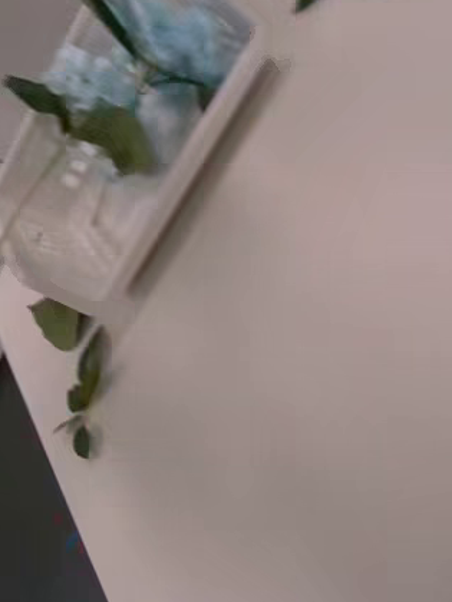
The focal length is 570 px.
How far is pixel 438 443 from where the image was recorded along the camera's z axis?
34.4 cm

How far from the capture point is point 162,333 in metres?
0.602

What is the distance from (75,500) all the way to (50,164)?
1.461 feet

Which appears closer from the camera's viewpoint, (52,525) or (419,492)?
(419,492)

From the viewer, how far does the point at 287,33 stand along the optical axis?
0.611m

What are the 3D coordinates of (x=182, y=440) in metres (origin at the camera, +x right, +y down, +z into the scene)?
(-0.040, 0.131, 0.523)

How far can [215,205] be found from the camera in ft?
1.986

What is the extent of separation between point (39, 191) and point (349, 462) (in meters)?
0.602

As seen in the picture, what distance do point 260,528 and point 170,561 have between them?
11.1 centimetres

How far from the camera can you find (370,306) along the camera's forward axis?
0.418m

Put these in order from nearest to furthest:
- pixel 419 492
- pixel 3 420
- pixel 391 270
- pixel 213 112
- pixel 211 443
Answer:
pixel 419 492 < pixel 391 270 < pixel 211 443 < pixel 213 112 < pixel 3 420

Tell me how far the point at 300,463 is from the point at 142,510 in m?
0.196

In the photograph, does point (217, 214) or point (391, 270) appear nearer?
point (391, 270)

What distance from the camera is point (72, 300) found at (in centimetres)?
64.8

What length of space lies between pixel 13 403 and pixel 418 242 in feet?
8.412

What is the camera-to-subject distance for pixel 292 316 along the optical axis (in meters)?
0.473

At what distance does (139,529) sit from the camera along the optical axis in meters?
0.527

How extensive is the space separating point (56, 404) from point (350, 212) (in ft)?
1.487

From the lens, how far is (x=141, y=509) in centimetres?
53.6

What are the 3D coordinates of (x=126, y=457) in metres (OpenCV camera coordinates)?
(-0.102, 0.162, 0.577)

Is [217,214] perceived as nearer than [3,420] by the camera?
Yes

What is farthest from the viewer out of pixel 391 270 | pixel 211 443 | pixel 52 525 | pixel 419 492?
pixel 52 525

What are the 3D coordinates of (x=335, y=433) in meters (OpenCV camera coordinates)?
(0.080, 0.098, 0.404)
